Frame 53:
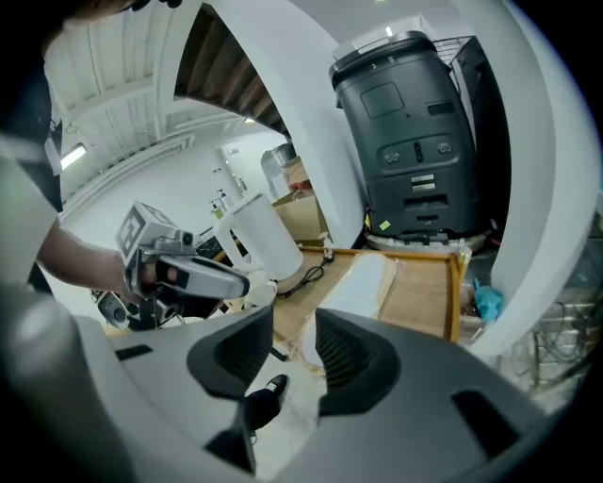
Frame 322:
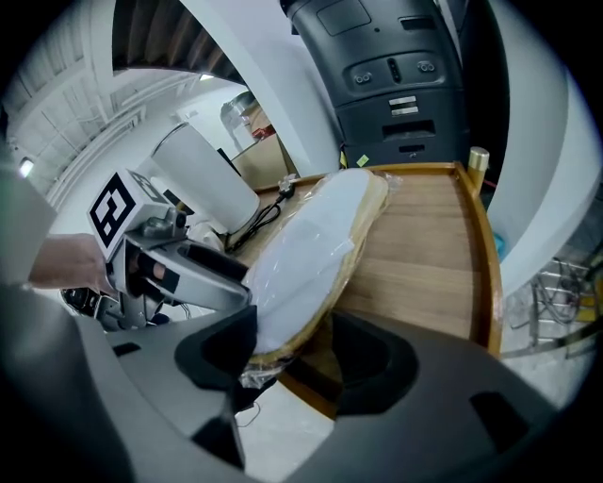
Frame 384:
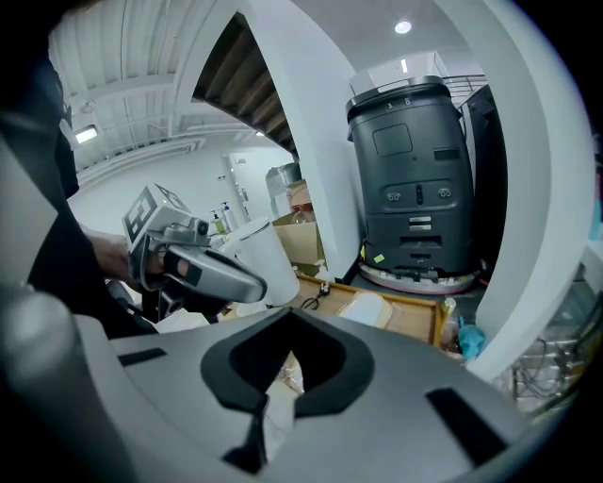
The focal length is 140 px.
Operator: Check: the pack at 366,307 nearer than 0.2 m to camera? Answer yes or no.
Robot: No.
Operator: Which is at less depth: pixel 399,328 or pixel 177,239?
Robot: Pixel 177,239.
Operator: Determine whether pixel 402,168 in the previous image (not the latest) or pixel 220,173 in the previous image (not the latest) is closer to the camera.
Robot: Pixel 402,168 in the previous image (not the latest).
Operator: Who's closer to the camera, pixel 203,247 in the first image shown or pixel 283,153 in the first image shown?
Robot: Pixel 203,247 in the first image shown.
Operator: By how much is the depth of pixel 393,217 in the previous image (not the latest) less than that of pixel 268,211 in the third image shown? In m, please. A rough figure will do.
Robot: 3.23 m.
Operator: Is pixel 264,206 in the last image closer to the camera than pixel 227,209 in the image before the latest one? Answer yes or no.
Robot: No.
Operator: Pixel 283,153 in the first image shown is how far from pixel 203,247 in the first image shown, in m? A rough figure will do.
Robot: Around 1.55 m.
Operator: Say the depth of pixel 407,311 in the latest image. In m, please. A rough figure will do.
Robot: Around 0.25 m.
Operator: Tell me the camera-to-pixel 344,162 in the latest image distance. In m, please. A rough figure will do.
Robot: Around 0.79 m.
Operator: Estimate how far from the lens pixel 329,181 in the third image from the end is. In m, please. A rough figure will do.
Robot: Around 0.65 m.
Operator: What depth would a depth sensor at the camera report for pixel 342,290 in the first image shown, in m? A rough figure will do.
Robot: Around 0.27 m.
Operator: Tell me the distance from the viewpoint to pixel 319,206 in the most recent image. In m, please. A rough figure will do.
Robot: Around 0.70 m.
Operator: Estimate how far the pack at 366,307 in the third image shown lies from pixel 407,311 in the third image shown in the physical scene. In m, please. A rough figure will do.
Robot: Around 0.10 m.
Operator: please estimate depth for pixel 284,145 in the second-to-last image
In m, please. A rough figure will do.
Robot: Around 0.56 m.
